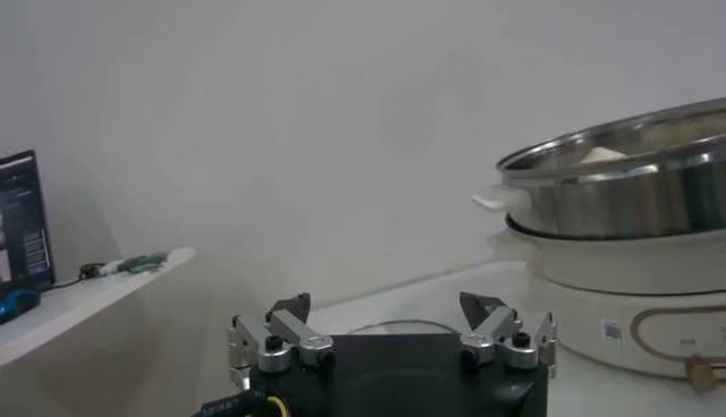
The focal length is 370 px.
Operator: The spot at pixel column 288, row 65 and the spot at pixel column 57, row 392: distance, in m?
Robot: 0.899 metres
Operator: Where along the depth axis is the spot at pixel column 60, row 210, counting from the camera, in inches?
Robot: 29.9 inches
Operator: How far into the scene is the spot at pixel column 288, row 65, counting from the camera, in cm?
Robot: 68.7 centimetres
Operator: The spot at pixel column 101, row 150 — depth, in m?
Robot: 0.732 metres
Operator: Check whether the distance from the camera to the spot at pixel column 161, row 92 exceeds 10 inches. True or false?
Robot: true
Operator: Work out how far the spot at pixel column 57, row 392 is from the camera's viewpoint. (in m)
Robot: 0.843 metres
